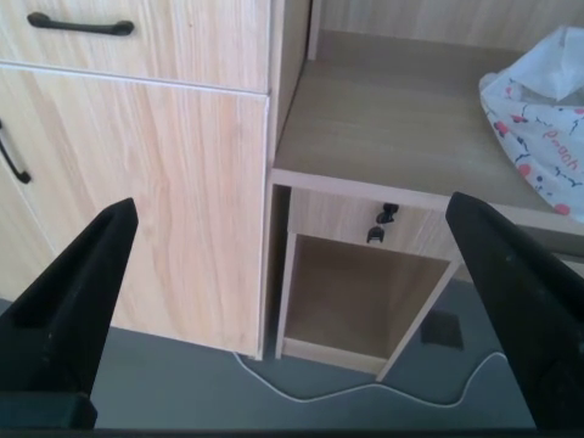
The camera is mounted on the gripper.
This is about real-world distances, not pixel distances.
Prompt: Please estimate how far the spot at (129, 420) lies from the spot at (280, 285). Tell me briefly.
Response: My estimate is 19.2 in.

Prompt: Judging by depth only, is the spot at (251, 205) nearer to the viewer than the grey floor near (168, 377)? Return a boolean.
Response: true

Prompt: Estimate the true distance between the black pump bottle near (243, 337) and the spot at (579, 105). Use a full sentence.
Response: I can't answer that: there isn't a black pump bottle in the photo.

